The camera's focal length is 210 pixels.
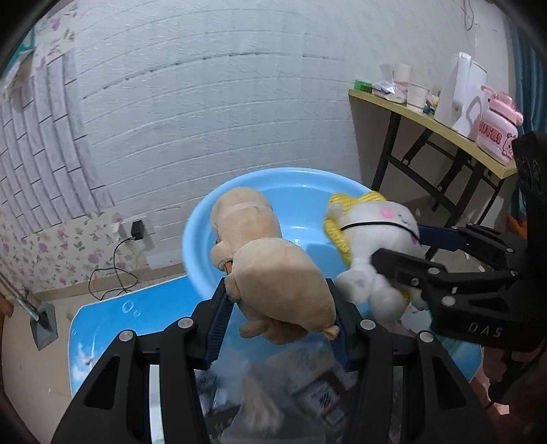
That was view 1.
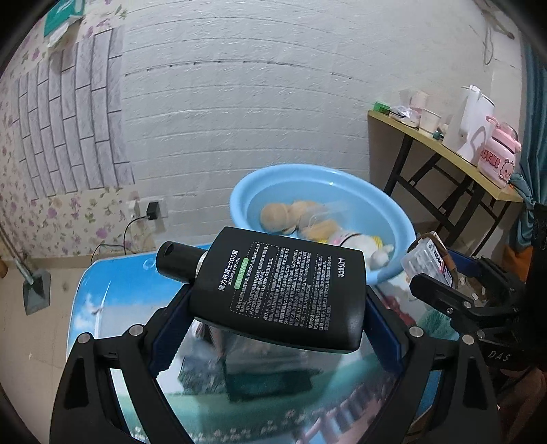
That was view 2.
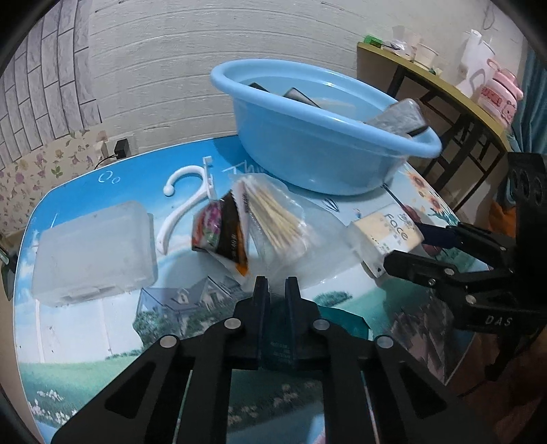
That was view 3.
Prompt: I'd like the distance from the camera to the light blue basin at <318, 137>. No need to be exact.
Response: ~133 mm.

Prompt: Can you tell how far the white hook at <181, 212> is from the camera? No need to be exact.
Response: ~163 mm.

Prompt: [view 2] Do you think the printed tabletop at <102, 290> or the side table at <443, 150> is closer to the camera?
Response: The printed tabletop.

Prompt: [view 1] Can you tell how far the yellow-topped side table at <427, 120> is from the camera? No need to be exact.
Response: ~371 mm.

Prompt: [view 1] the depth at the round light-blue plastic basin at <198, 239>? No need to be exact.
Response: ~209 mm.

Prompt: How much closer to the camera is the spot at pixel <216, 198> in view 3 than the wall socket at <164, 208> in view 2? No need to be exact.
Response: 560 mm.

